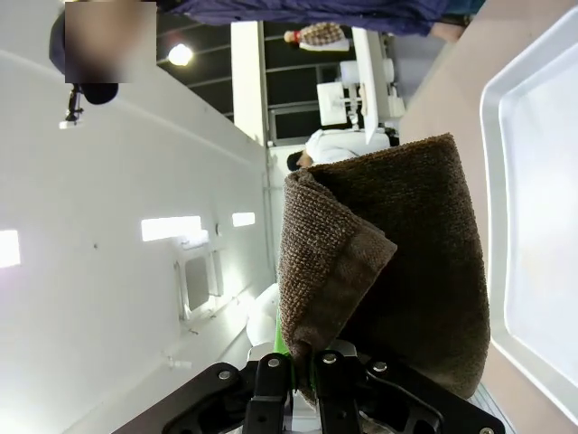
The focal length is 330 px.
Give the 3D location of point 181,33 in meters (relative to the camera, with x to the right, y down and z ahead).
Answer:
(-2.058, -3.640, 5.363)

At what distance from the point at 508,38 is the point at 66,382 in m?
2.274

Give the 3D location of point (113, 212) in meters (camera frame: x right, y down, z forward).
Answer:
(-1.266, -0.087, 2.158)

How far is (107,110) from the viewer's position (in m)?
2.106

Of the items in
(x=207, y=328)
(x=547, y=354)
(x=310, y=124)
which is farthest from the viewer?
(x=310, y=124)

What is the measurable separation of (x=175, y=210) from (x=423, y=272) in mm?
3132

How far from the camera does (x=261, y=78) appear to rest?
214.80 inches

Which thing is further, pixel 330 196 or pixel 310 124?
pixel 310 124

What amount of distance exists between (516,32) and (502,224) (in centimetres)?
25.8

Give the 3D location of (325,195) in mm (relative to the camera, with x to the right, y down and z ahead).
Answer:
(12, -9, 110)

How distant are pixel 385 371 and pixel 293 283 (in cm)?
4.3

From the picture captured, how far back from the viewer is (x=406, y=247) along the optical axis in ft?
0.380

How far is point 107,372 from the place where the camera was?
181.6cm

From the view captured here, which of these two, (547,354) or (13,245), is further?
(13,245)

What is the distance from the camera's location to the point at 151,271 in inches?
100.12

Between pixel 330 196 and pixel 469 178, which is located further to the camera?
pixel 469 178

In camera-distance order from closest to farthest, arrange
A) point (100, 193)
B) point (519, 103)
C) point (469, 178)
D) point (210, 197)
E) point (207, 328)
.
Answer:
1. point (519, 103)
2. point (469, 178)
3. point (100, 193)
4. point (207, 328)
5. point (210, 197)

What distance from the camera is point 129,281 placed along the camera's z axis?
2.248m

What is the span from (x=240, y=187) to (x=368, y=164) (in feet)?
15.735

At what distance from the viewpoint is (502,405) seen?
0.365 meters

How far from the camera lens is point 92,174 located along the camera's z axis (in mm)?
1951

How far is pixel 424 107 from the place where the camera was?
767 mm

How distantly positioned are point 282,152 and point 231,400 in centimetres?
579.7
